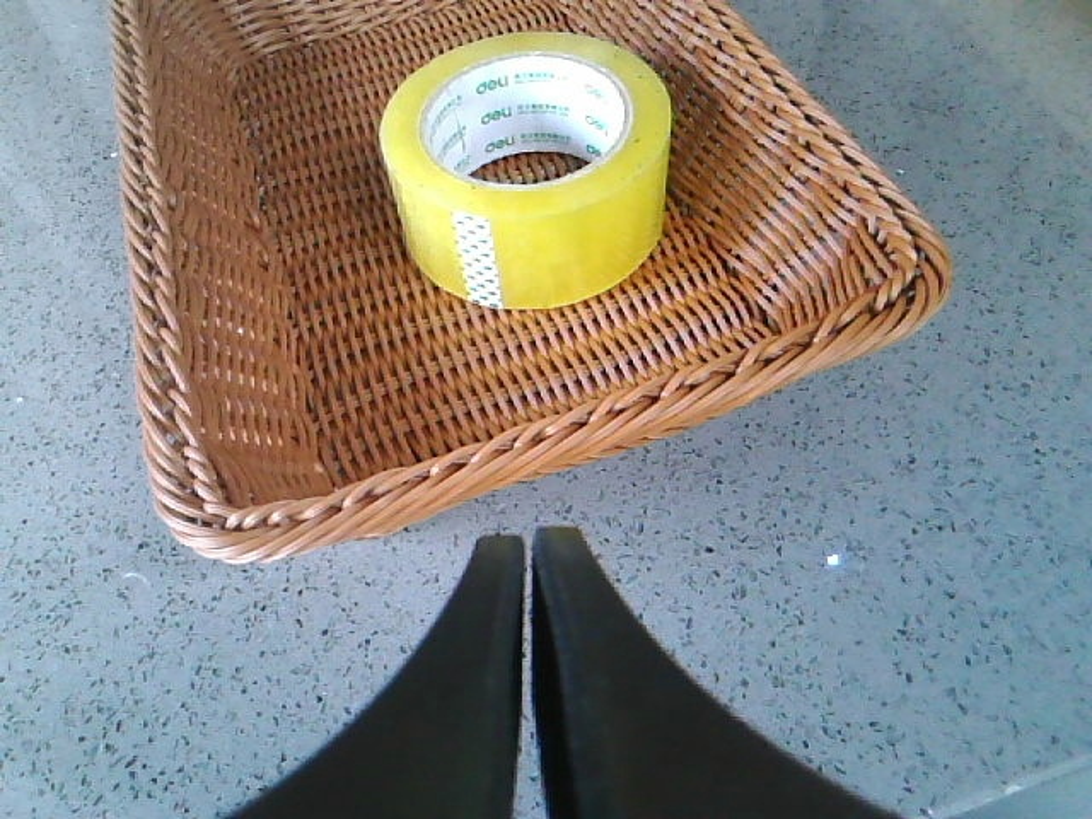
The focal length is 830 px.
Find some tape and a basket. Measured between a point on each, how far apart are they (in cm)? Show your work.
Tape: pixel (524, 164), depth ≈ 37.5 cm
Basket: pixel (563, 434), depth ≈ 22.6 cm
Offset in the image plane ≈ 11.1 cm
Depth offset = 37.5 − 22.6 = 14.9 cm
Distance = √(offset in the image plane² + depth offset²) = √(11.1² + 14.9²) = 18.6 cm
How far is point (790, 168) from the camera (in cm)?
30.3
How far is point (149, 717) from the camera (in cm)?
25.7
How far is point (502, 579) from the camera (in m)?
0.098
